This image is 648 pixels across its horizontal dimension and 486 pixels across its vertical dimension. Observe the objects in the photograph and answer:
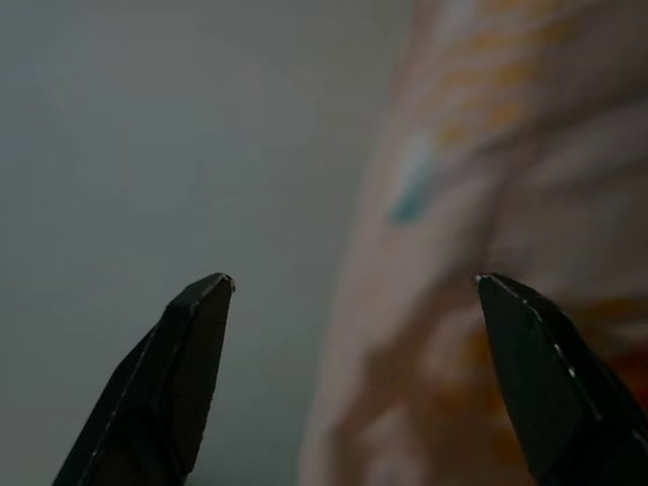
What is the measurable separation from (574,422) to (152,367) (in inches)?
2.91

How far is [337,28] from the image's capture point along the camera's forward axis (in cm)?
85.1

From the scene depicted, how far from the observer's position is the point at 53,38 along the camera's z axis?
0.865 metres

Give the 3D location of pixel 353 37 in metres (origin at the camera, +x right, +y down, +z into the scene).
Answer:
(0.054, -0.423, 0.850)

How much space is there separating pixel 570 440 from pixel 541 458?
1.1 cm

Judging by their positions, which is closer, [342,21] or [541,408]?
[541,408]

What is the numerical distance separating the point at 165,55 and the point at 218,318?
0.915 metres

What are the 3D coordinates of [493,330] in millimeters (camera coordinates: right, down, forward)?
(43, 23, 105)

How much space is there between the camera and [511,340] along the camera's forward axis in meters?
0.094

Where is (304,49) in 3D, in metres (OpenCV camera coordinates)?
(-0.048, -0.401, 0.852)

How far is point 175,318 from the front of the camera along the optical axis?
8.2 centimetres

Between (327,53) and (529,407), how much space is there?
876 millimetres

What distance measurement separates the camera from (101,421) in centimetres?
6.4

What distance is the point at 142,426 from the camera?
68 mm

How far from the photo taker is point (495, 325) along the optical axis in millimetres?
104

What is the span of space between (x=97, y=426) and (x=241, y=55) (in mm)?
905

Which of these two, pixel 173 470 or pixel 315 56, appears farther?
pixel 315 56

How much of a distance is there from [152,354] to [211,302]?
0.020 metres

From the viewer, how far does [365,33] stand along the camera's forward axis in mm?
848

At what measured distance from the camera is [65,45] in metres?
0.863
